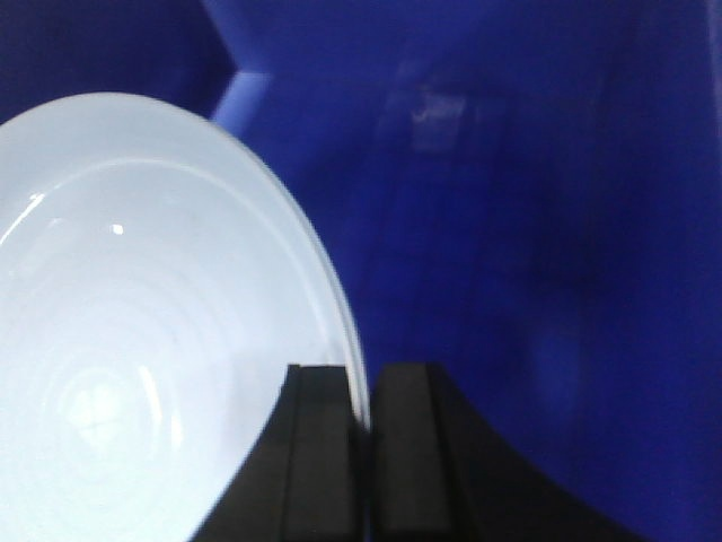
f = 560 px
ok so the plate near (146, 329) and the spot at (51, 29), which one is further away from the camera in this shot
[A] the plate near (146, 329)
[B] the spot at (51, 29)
B
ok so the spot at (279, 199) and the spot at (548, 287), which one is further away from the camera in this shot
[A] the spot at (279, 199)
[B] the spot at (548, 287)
B
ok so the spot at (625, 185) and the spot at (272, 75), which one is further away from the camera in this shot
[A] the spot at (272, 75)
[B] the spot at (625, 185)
A
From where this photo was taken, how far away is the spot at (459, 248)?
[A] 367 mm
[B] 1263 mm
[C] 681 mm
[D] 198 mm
A
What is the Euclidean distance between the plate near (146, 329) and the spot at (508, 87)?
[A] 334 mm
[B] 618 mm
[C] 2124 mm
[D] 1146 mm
A
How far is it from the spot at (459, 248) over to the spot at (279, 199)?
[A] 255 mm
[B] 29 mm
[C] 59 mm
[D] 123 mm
A
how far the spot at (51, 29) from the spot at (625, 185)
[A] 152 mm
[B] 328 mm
B
